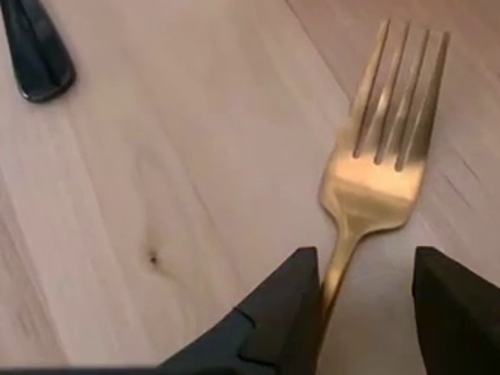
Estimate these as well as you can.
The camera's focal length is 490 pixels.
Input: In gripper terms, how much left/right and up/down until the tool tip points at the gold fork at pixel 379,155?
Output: 0.4cm to the right, then 2.2cm up.
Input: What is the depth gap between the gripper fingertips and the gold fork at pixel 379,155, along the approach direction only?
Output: About 2.2cm.
